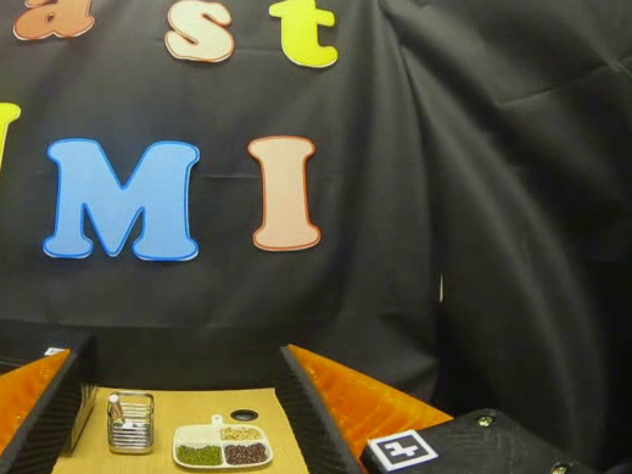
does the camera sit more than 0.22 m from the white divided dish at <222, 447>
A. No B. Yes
B
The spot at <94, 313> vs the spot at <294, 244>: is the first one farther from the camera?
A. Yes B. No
B
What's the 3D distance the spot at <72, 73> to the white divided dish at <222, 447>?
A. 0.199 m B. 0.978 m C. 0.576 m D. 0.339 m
B
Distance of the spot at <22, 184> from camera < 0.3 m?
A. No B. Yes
A
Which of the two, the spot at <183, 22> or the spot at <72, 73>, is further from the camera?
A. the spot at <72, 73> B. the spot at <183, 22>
B
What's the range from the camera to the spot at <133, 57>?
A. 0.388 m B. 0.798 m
B
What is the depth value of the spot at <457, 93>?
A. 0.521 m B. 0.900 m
B
